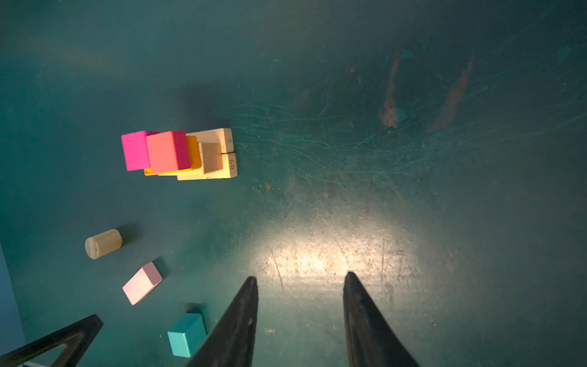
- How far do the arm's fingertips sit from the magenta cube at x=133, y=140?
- 7.0 inches
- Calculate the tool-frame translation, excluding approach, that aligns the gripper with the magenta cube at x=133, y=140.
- left 5.4 inches, then up 1.1 inches
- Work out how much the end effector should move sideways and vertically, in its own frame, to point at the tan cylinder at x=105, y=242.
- left 10.6 inches, then down 5.2 inches
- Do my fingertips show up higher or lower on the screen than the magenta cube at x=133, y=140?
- lower
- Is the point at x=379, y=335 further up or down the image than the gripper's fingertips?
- down
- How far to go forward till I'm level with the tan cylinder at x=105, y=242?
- 6.3 inches
